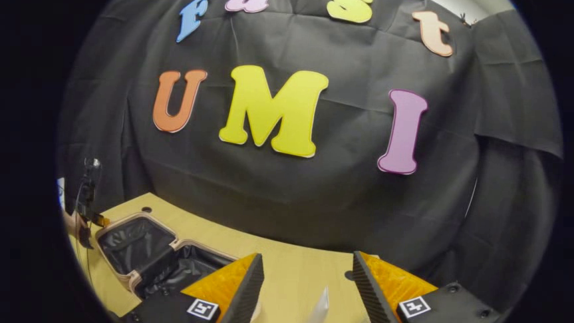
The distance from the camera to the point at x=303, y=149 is 29.0 inches.
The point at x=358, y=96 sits 27.1 inches from the camera.
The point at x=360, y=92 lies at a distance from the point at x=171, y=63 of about 28.4 inches.
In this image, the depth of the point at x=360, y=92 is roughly 27.0 inches.
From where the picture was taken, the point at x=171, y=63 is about 27.0 inches away.
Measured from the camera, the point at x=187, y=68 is 28.1 inches away.
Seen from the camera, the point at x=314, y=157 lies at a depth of 28.9 inches.
